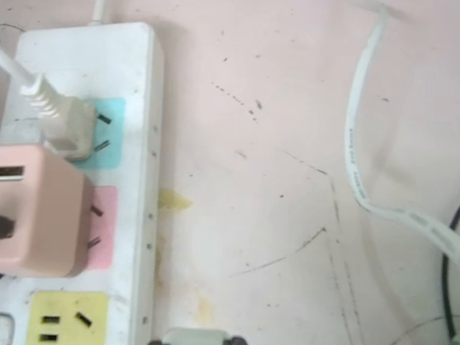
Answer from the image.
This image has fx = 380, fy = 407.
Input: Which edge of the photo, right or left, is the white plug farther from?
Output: Right
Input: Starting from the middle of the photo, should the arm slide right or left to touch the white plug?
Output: Left
